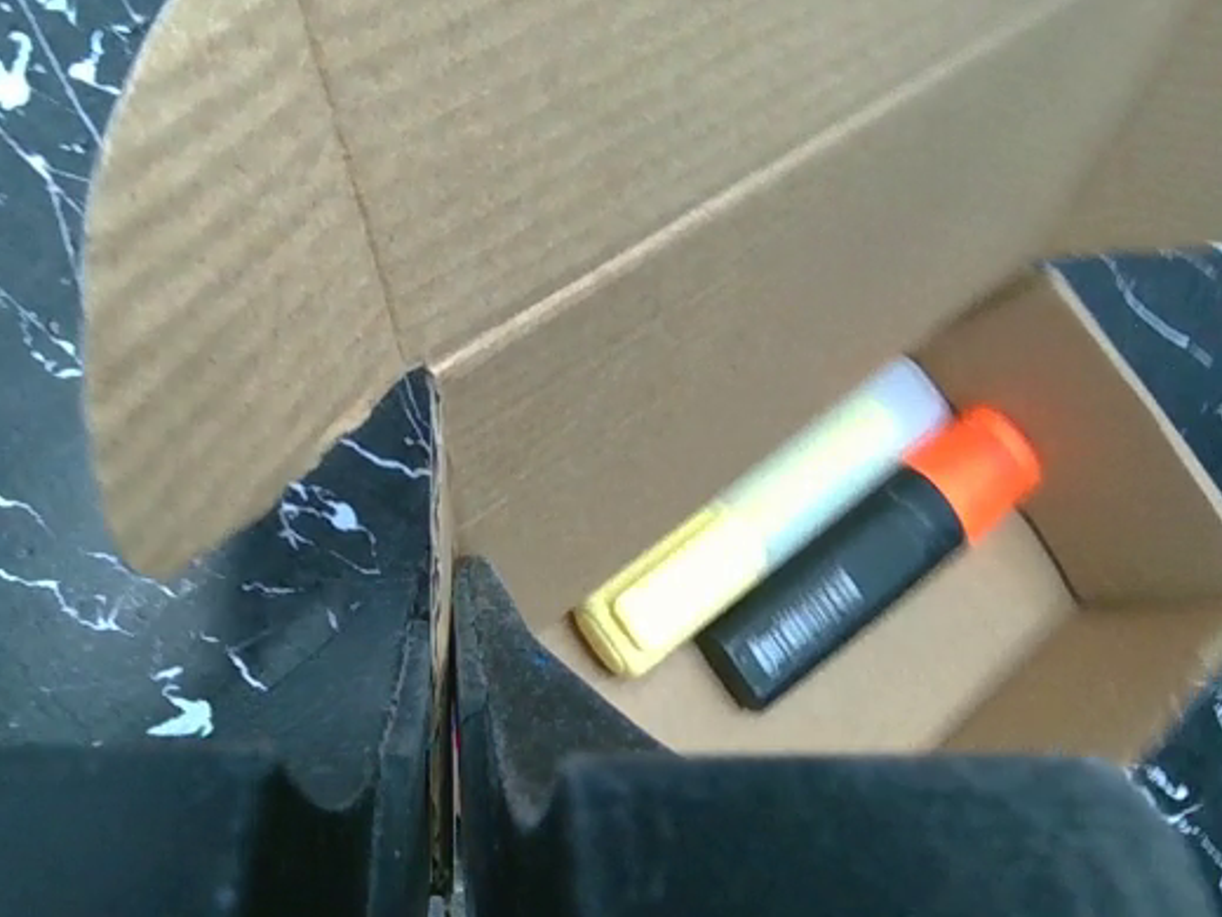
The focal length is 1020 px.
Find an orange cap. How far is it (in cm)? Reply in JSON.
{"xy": [981, 466], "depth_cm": 25.8}
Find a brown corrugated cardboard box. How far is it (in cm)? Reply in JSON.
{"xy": [518, 172], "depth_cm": 9.7}
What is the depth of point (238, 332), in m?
0.088
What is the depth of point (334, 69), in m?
0.077
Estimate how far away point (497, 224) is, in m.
0.100
